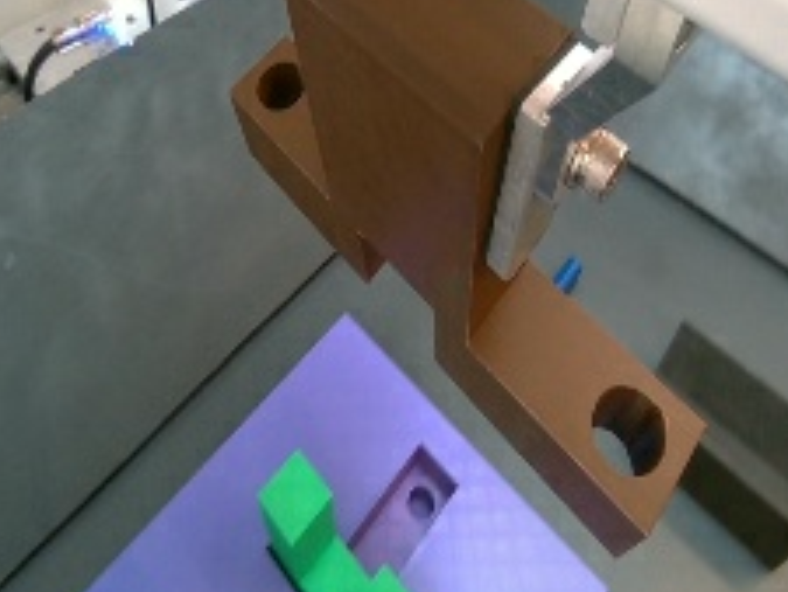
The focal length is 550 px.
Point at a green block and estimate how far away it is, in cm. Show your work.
Pixel: (295, 506)
Edge pixels: (267, 486), (327, 546)
Size in pixels = sqrt((327 - 267)^2 + (546 - 486)^2) = 85 px
Physical size: about 4.8 cm
Depth = focal length * physical size / size in pixels = 550 * 4.8 / 85 = 31.1 cm
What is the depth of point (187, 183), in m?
0.451
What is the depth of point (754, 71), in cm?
55.0
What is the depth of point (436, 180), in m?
0.134
